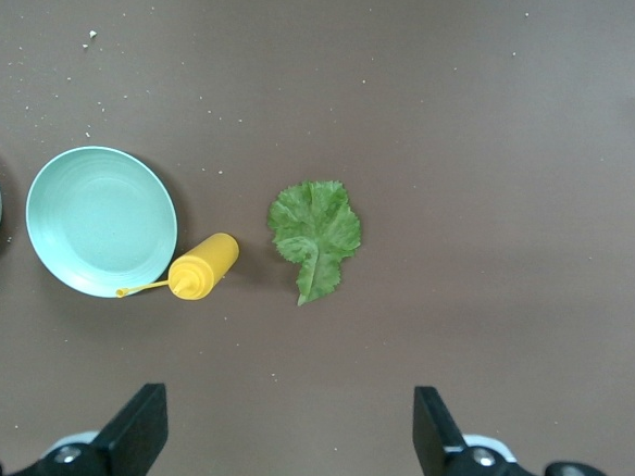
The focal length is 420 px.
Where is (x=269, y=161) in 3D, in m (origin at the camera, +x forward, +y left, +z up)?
(0.545, 0.062, 0.099)

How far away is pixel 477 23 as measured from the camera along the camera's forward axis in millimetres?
505

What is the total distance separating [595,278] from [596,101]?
231mm

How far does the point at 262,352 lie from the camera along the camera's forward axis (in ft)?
1.96

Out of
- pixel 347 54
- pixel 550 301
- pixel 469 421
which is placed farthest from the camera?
pixel 469 421

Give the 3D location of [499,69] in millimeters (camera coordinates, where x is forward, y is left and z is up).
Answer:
(513, -224, 208)

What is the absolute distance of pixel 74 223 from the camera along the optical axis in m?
0.56

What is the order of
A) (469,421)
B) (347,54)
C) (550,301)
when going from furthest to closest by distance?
1. (469,421)
2. (550,301)
3. (347,54)

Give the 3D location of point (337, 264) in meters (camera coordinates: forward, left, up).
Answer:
(0.561, -0.027, -0.036)

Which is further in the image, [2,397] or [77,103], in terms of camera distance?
[2,397]

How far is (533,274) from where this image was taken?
0.56 meters

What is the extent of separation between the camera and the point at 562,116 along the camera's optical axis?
0.52 metres

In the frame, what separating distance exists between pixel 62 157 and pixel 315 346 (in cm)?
41.1

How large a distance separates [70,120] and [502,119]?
1.812ft

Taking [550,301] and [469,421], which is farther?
[469,421]

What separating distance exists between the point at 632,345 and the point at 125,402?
732 millimetres

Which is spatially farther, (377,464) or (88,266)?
(377,464)

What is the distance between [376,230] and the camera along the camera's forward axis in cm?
55.8

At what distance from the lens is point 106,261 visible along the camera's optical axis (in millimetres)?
573

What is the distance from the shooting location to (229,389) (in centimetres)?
61.0

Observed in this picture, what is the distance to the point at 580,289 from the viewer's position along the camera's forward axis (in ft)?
1.84

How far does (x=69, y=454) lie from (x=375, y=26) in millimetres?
528

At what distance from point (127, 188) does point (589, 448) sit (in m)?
0.75
